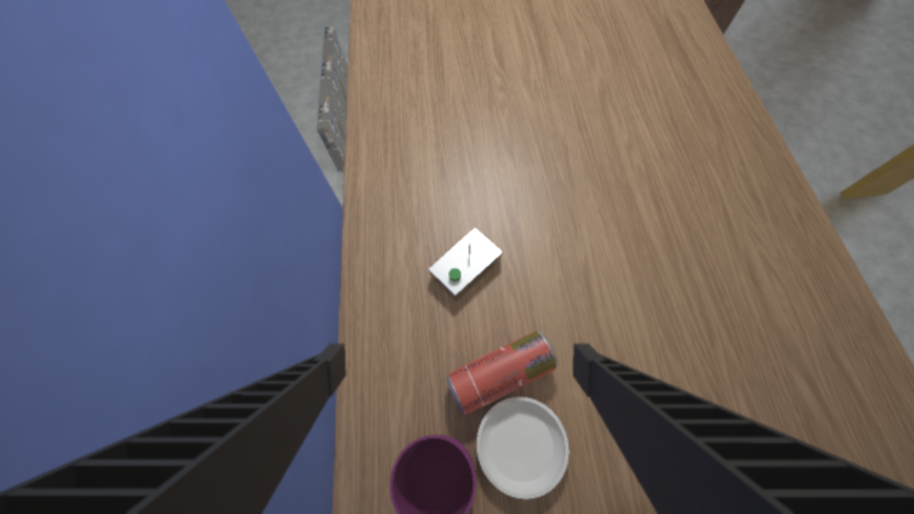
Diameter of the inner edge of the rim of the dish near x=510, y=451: 0.100 m
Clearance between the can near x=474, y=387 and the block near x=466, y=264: 0.089 m
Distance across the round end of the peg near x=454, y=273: 0.017 m
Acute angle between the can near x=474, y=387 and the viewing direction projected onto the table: 69°
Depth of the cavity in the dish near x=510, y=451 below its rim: 0.016 m
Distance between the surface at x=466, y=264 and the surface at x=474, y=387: 0.169 m
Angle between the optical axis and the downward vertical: 25°
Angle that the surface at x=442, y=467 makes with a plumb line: 90°
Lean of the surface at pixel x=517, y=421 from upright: 90°
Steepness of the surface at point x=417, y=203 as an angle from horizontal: 0°
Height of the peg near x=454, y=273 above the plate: 0.009 m
